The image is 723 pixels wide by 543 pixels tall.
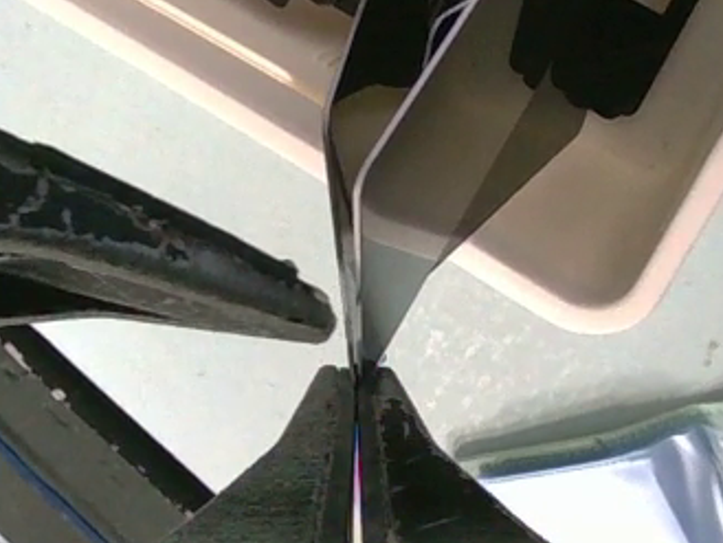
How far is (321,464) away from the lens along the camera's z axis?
0.332ft

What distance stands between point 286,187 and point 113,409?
0.149m

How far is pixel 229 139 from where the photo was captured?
0.286 meters

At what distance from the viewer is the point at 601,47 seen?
7.84 inches

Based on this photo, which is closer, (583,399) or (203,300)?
(203,300)

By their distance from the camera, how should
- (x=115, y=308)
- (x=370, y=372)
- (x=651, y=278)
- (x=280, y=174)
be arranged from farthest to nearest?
(x=280, y=174) > (x=651, y=278) > (x=370, y=372) > (x=115, y=308)

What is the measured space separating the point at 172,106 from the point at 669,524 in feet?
0.615

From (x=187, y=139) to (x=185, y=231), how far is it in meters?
0.206

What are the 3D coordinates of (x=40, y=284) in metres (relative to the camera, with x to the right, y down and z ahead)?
(-0.038, 0.002, 0.113)

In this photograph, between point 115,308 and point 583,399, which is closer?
point 115,308

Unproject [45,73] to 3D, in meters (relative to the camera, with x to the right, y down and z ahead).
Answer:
(-0.106, -0.067, 0.317)

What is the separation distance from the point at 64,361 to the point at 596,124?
25.6cm

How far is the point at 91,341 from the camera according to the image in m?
0.365

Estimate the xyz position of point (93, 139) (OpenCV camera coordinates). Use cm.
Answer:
(-9.0, -4.4, 31.8)

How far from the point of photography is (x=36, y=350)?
39.0cm

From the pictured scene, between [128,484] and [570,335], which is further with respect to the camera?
[128,484]

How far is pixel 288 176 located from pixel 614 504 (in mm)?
130

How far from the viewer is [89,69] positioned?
0.305 m

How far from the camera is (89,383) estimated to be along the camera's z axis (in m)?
0.381

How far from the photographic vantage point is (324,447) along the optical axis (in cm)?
10.7

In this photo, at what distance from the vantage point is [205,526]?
0.273 ft

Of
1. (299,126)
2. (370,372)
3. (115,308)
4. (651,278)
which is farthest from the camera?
(299,126)

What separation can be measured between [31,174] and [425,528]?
0.047 m
